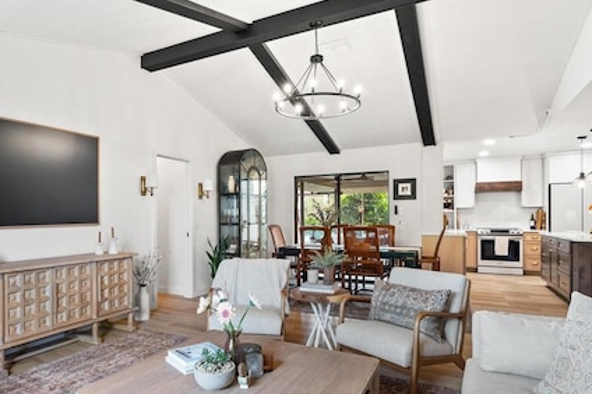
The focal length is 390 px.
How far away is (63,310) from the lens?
127 inches

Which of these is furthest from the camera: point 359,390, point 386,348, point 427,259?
point 427,259

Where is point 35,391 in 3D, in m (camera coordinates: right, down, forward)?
(-1.83, 1.37, 2.45)

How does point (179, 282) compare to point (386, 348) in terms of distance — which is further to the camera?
point (179, 282)

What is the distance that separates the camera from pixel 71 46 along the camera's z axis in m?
3.84

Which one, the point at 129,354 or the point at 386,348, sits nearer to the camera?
the point at 386,348

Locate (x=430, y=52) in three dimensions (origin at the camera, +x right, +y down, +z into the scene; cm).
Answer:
(144, -159, 467)

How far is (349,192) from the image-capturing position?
7.74 m

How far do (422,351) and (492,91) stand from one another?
383 centimetres

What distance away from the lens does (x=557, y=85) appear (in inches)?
200

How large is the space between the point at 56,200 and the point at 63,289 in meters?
0.96

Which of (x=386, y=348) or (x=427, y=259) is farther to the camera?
(x=427, y=259)

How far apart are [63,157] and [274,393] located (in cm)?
330

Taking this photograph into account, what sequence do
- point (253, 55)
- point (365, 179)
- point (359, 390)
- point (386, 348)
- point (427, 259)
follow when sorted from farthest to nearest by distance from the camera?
point (365, 179) > point (427, 259) > point (253, 55) > point (386, 348) > point (359, 390)

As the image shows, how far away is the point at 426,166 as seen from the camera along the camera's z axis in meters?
7.16

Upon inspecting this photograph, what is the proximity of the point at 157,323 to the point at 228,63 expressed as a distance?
332 centimetres

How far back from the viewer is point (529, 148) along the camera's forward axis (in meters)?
8.10

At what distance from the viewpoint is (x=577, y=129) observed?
6266 mm

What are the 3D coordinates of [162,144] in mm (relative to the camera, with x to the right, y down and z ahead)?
(-1822, -703, 5111)

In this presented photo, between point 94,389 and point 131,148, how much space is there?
349 centimetres

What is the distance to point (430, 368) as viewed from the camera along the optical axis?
11.0ft

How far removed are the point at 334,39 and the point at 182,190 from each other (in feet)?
9.77

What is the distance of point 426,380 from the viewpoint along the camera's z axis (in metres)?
3.05
